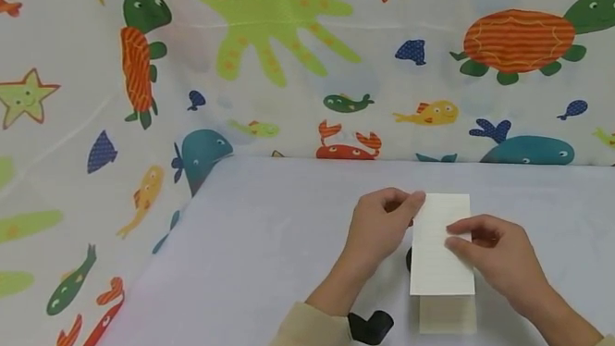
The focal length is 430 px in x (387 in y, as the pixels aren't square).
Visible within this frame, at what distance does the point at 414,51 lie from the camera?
586 mm

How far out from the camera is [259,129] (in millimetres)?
820

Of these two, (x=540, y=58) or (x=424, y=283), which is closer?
(x=424, y=283)

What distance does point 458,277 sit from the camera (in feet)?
1.551

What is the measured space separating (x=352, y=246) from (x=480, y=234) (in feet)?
0.495

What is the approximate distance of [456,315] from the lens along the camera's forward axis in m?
0.556

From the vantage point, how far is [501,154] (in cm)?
70.3

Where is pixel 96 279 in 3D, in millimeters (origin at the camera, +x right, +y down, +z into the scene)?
(-248, 141, 637)

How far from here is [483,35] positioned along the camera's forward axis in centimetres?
53.3

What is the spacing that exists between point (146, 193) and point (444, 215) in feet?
1.377

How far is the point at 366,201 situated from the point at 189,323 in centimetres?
32.7

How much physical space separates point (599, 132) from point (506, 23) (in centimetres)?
26.9

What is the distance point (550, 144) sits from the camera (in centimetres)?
65.7

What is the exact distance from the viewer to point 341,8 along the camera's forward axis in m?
0.567

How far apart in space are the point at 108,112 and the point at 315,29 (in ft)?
0.911

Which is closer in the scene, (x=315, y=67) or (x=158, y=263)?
(x=315, y=67)

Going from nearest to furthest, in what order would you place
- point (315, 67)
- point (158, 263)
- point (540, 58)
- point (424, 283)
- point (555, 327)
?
point (555, 327) < point (424, 283) < point (540, 58) < point (315, 67) < point (158, 263)

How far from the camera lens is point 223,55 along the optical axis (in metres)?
0.696

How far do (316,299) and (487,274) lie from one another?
17.9cm

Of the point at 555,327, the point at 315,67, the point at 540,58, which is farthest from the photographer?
the point at 315,67

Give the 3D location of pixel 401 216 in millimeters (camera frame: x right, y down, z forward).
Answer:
(110, 58, 511)

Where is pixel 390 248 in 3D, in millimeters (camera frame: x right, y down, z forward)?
(94, 95, 497)

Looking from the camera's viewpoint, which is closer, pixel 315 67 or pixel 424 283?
pixel 424 283
